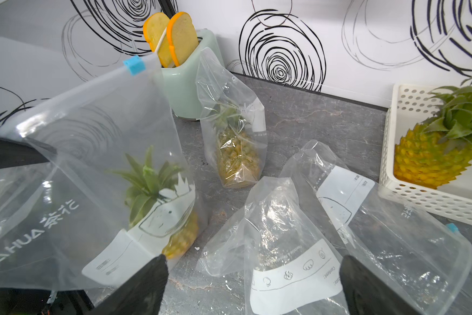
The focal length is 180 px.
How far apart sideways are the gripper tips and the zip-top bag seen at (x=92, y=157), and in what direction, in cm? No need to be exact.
left: 16 cm
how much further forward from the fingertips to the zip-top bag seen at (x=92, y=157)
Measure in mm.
about 97 mm
